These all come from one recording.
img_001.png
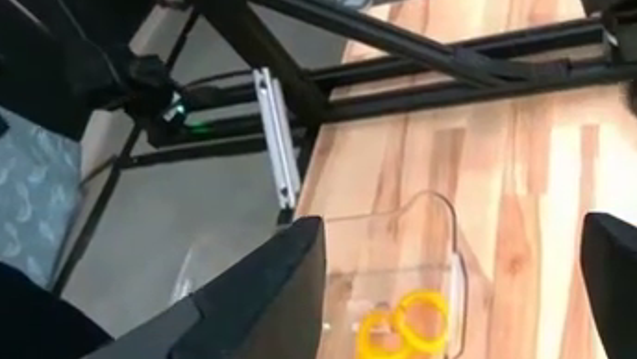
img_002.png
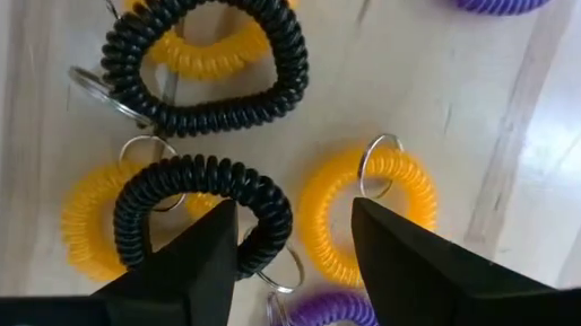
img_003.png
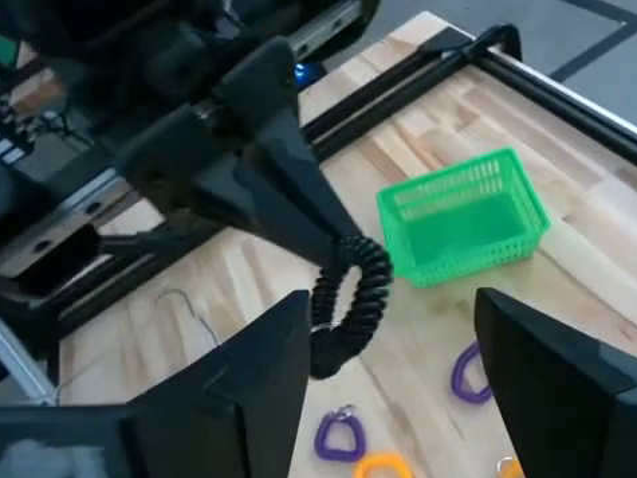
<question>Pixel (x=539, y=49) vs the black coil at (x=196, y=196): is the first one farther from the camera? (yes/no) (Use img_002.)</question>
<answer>Yes</answer>
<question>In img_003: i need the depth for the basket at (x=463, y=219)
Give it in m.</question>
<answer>0.477</answer>
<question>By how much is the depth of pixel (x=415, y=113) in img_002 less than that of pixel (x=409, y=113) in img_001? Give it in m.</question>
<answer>0.522</answer>
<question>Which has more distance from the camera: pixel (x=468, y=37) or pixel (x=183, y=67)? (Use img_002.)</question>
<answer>pixel (x=468, y=37)</answer>
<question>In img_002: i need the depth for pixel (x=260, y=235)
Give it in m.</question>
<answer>0.108</answer>
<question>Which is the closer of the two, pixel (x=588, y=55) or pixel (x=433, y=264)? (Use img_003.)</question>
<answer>pixel (x=433, y=264)</answer>
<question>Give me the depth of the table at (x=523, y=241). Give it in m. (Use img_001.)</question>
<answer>0.497</answer>
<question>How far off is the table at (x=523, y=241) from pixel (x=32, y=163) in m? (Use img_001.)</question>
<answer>2.366</answer>
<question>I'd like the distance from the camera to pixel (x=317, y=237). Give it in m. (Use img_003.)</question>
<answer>0.144</answer>
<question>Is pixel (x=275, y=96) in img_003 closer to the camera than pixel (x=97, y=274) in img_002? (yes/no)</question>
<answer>No</answer>
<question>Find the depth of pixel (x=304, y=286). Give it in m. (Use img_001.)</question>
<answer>0.090</answer>
